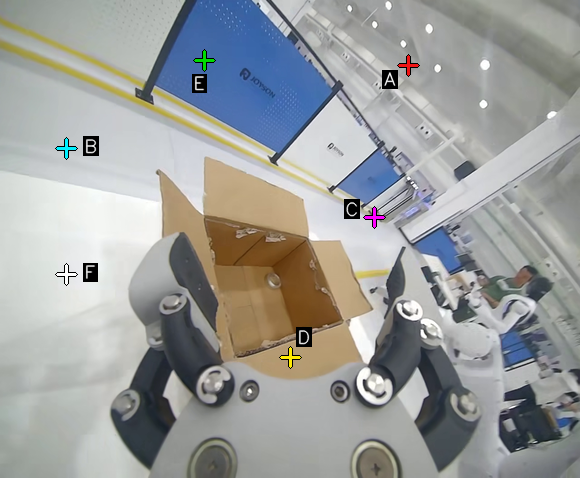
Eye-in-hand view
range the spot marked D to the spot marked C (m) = 5.25
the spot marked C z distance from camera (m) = 5.16
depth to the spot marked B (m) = 1.03
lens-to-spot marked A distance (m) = 5.24
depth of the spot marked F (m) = 0.32
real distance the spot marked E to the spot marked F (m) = 2.07
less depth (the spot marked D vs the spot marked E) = spot marked D
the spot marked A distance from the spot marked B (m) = 7.08
